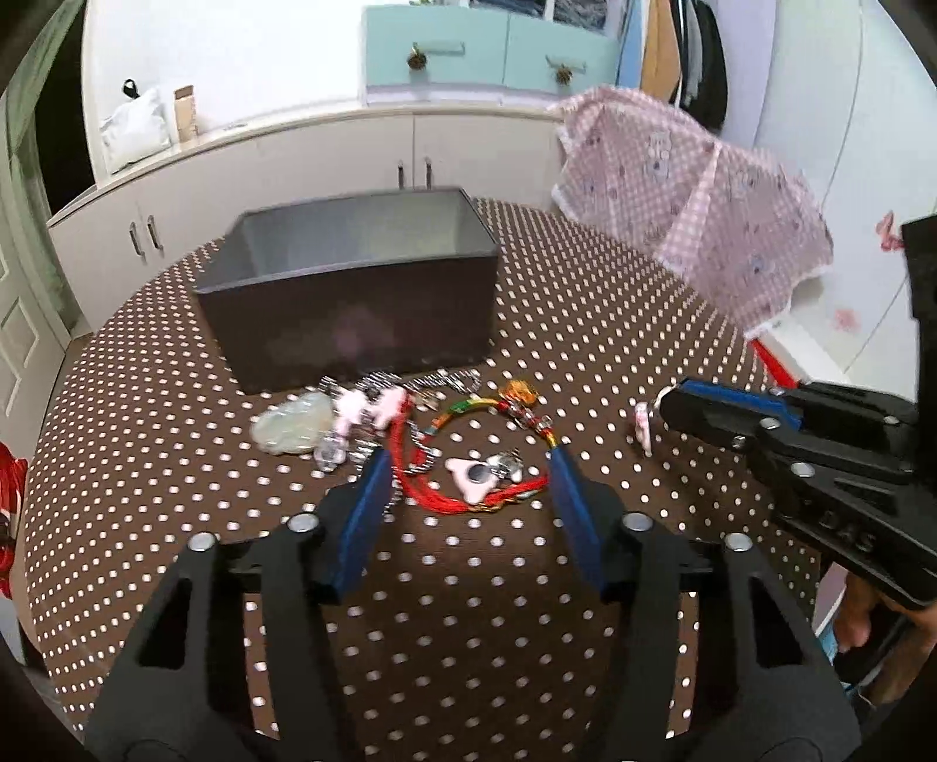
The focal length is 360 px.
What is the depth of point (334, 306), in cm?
14.5
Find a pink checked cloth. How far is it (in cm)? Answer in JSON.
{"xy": [714, 210], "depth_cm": 53.7}
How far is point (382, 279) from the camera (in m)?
0.142
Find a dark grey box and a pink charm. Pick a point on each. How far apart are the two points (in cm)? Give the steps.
Dark grey box: at (349, 286), depth ≈ 14.0 cm
Pink charm: at (473, 477), depth ≈ 14.0 cm
Offset in the image plane ≈ 9.1 cm
Depth offset = 14.0 - 14.0 = 0.0 cm
Total distance = √(offset in the image plane² + depth offset²) = √(9.1² + 0.0²) = 9.1 cm
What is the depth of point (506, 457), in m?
0.150
